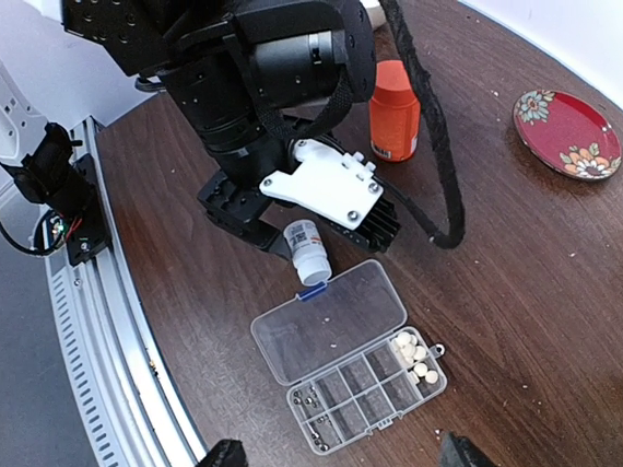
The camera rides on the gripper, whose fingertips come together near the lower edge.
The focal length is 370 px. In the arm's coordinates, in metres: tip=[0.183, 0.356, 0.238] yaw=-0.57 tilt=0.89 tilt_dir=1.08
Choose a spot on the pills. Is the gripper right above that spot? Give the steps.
Pills: at (418, 355)
Going straight down, the gripper lands at: (366, 443)
Error right in the image ≈ 0.047 m
Error up in the image ≈ 0.073 m
Image right, in the arm's axes = (cos(yaw), sin(yaw)) = (cos(-0.57), sin(-0.57)) = (0.842, -0.540)
Image up, in the arm's axes = (-sin(yaw), cos(yaw)) = (0.540, 0.842)
Move = error right × image right + error up × image up = 0.047 × (0.842, -0.540) + 0.073 × (0.540, 0.842) = (0.079, 0.036) m
Target = tip + move = (0.183, 0.356) + (0.079, 0.036) = (0.262, 0.392) m
Distance to move = √(0.079² + 0.036²) = 0.087 m
Lined up (within 0.02 m)? 0.087 ≥ 0.02, so no
